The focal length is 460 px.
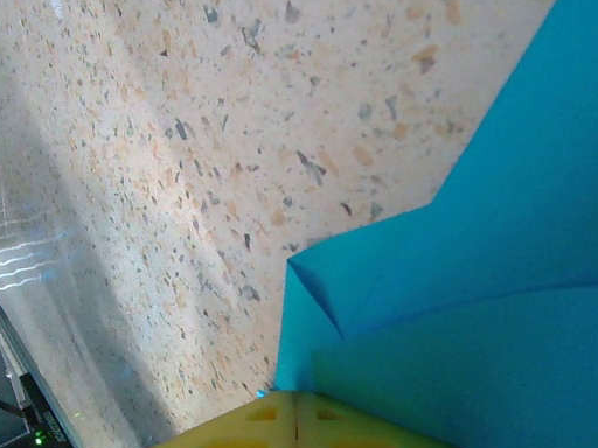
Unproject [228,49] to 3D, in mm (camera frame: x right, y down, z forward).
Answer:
(-12, -30, 81)

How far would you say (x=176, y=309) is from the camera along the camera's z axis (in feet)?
0.424

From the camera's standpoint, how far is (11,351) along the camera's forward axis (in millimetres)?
554

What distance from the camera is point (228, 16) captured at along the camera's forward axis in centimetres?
7.9

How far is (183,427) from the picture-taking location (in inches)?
6.02

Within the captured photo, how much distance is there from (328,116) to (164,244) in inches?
2.84

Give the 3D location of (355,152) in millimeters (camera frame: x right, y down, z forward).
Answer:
(8, -10, 66)

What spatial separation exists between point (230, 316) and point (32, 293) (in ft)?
0.876

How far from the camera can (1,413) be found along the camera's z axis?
674 mm

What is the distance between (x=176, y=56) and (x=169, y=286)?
63 millimetres

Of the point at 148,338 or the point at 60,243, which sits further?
the point at 60,243

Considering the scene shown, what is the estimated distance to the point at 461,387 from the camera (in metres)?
0.060

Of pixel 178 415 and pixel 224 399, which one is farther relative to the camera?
pixel 178 415

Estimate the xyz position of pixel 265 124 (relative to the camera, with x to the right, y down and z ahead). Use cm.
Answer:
(-0.6, -1.7, 7.9)

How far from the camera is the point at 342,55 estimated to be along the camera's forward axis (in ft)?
0.206

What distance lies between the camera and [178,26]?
0.090m

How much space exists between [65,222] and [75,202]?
0.079 ft

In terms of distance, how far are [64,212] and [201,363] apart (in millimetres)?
104

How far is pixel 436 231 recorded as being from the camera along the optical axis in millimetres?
58

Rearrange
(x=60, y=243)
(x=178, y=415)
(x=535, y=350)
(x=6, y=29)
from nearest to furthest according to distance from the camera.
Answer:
(x=535, y=350) < (x=178, y=415) < (x=6, y=29) < (x=60, y=243)

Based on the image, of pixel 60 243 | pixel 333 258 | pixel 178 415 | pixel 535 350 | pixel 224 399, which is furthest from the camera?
pixel 60 243

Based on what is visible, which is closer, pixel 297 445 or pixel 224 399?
pixel 297 445
